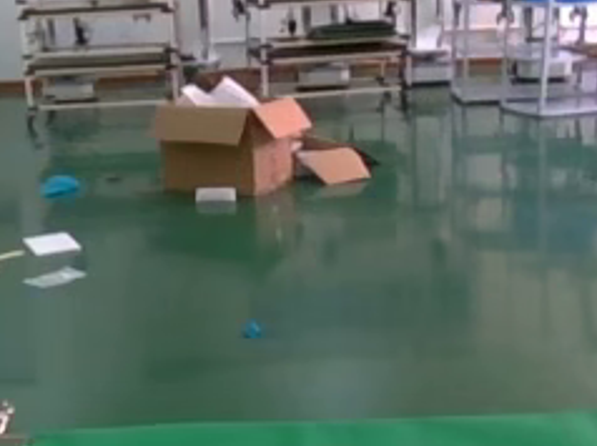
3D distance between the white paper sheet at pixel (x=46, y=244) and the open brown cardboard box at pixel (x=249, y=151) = 94.3 centimetres
